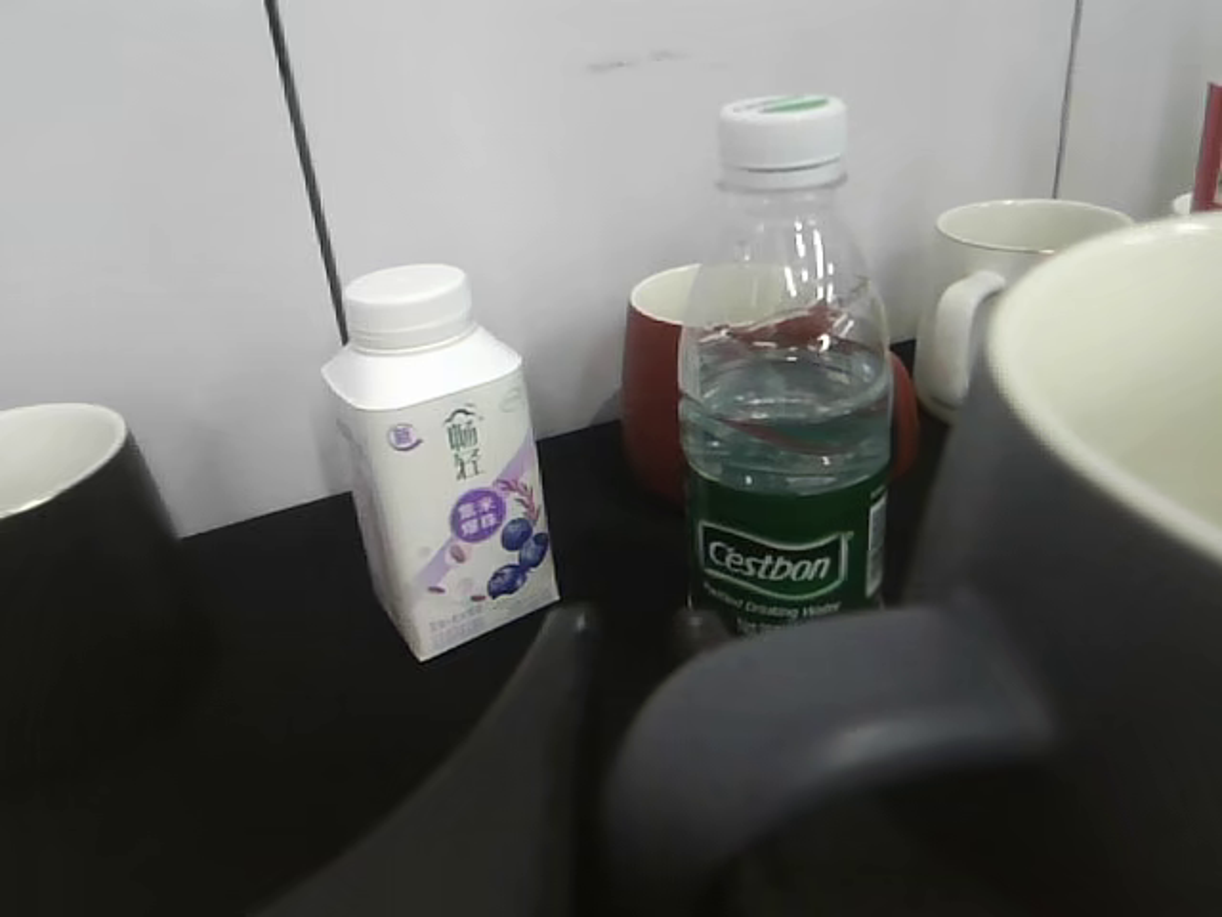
Roughly how long would you say the small milk carton is?
Answer:
I'd say 4.9 in.
Measure the straight-line distance from the white mug at (1003, 253) to the green label at (778, 562).
Answer:
Around 8.3 in, point to point.
Estimate the small milk carton's real width, not how big it looks in the image.
Answer:
About 2.3 in, judging by the image.
